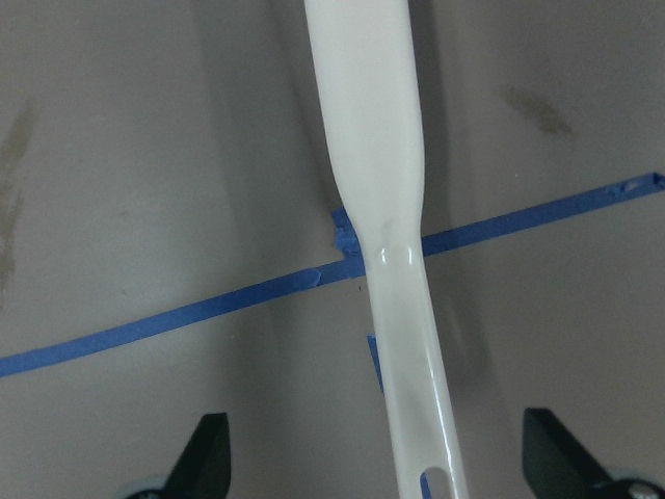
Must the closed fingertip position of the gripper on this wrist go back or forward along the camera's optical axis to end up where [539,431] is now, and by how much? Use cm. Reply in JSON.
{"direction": "back", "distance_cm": 2.7}

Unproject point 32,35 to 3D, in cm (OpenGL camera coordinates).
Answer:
(-14.9, 10.6, -23.7)

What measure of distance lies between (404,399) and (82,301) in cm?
17.7

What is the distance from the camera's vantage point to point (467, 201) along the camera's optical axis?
240 mm

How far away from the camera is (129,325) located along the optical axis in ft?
0.83

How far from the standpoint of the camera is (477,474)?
25.7 centimetres

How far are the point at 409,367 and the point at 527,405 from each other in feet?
0.35

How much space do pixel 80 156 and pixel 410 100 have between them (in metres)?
0.17

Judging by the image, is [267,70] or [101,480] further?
[101,480]

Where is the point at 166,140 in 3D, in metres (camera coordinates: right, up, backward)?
(-0.084, 0.055, -0.241)

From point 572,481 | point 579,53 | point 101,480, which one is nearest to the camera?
point 572,481

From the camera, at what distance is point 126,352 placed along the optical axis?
0.837 feet

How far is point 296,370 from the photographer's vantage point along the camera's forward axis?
0.831 ft

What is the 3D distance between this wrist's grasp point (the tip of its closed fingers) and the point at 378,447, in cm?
10.8

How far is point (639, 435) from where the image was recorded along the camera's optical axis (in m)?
0.25

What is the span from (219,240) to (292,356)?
0.232ft

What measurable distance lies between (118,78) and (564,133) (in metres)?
0.22

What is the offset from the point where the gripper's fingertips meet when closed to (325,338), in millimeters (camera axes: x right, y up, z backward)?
(-17, 12, -90)

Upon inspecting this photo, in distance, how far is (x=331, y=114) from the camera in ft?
0.61

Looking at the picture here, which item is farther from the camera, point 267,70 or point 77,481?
point 77,481

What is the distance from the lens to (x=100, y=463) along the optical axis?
0.26m

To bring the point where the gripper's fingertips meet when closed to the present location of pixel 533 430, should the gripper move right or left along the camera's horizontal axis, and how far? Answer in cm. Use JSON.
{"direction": "right", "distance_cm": 4.4}

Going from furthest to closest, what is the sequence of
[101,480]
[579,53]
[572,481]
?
1. [101,480]
2. [579,53]
3. [572,481]

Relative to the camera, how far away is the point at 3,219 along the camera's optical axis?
0.815 feet

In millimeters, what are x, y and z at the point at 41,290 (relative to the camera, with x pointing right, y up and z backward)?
(-155, -21, -253)

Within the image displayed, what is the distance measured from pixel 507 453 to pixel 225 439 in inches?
6.90

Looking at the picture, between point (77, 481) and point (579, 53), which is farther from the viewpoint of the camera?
point (77, 481)
